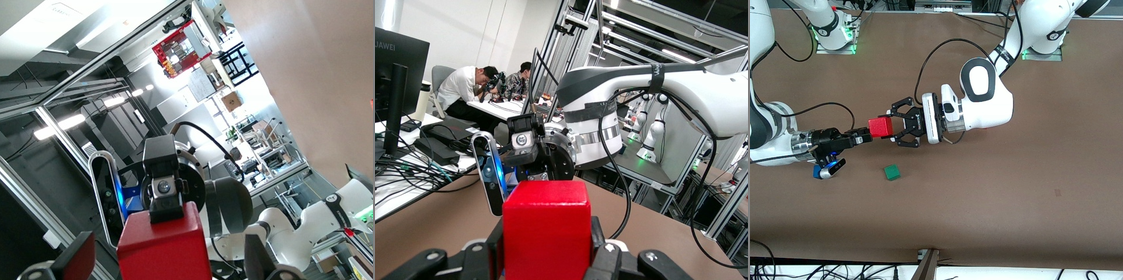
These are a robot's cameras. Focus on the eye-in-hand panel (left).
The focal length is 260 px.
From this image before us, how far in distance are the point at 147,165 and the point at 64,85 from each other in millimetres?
1480

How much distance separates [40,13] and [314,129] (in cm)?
280.3

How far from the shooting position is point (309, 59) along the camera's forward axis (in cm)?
75.8

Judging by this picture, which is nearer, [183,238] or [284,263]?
[183,238]

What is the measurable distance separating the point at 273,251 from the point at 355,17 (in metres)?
0.764

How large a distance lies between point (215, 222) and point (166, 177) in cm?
24.9

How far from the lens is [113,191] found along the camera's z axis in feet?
1.112

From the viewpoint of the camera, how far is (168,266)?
0.162 metres

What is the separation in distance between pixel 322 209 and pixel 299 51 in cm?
54.0

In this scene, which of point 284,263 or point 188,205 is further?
point 284,263

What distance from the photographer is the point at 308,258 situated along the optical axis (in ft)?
2.742

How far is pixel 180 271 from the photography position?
0.163 m

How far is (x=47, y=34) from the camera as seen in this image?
119.83 inches

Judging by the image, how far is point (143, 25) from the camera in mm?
1356

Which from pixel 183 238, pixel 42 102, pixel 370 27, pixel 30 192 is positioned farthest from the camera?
pixel 42 102

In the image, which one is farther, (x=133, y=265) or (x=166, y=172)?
(x=166, y=172)

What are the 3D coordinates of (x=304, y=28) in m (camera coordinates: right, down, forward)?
(0.319, -0.302, 0.689)

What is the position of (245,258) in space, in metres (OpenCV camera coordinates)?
(0.034, 0.068, 0.143)

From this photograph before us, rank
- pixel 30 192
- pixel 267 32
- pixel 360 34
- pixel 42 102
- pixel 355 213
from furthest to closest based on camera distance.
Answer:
1. pixel 42 102
2. pixel 30 192
3. pixel 267 32
4. pixel 355 213
5. pixel 360 34

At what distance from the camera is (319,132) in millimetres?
1011

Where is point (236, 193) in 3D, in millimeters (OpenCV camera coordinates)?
(81, 87, 413)

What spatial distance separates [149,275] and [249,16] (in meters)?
1.094

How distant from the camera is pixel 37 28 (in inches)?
110.31
